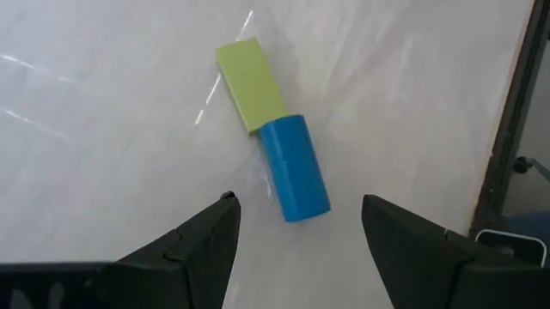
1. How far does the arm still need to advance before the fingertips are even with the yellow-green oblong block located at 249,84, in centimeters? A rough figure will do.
Approximately 9 cm.
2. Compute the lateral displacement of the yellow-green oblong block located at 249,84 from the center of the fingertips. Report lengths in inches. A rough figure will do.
Left by 1 in.
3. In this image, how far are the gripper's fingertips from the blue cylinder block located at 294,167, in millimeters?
Approximately 62 mm.
